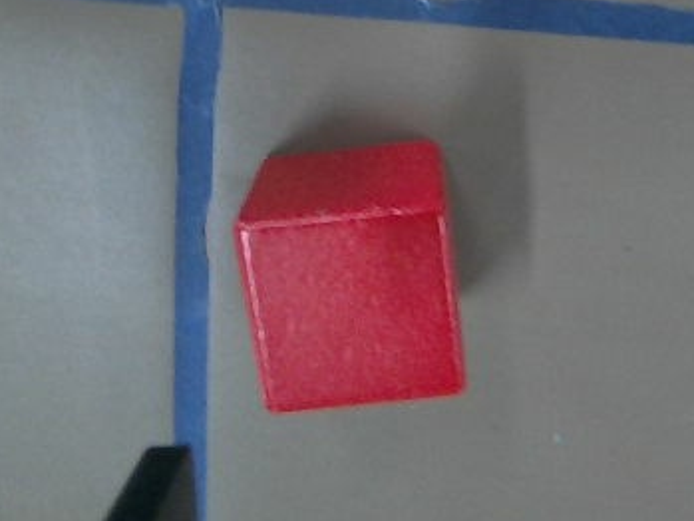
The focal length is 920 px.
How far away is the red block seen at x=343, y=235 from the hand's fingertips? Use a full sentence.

The gap between the jaw tips and the red block seen at x=343, y=235 is about 6.4 cm.

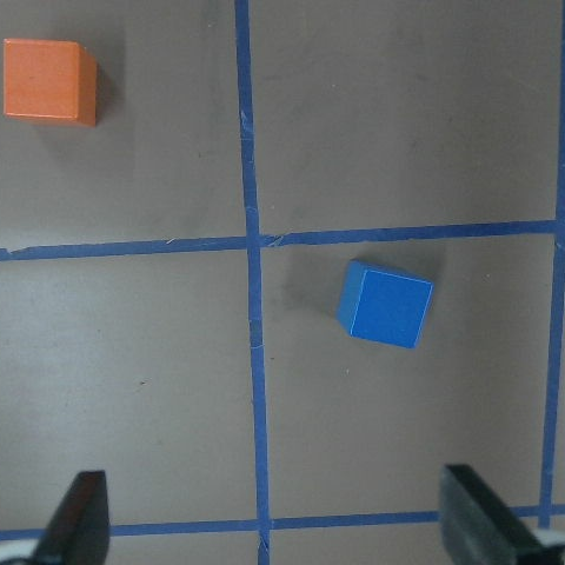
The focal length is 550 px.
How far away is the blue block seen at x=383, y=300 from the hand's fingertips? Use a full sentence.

The gap between the jaw tips and the blue block seen at x=383, y=300 is about 24.2 cm.

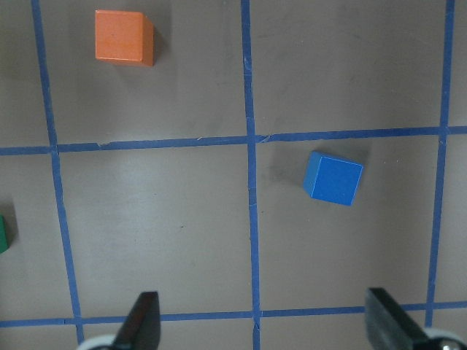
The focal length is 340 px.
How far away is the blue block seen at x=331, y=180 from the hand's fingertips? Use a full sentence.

The gap between the jaw tips and the blue block seen at x=331, y=180 is about 24.3 cm.

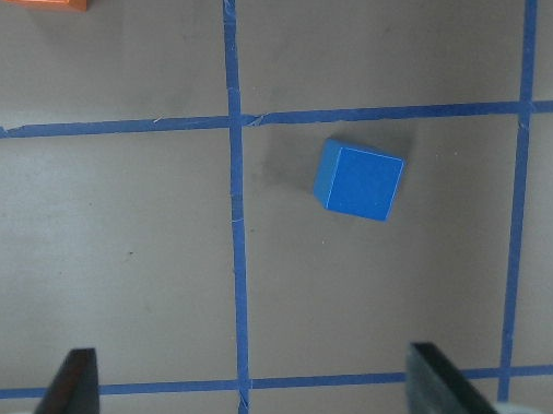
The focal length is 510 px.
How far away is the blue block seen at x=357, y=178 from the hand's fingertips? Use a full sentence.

The gap between the jaw tips and the blue block seen at x=357, y=178 is about 24.1 cm.

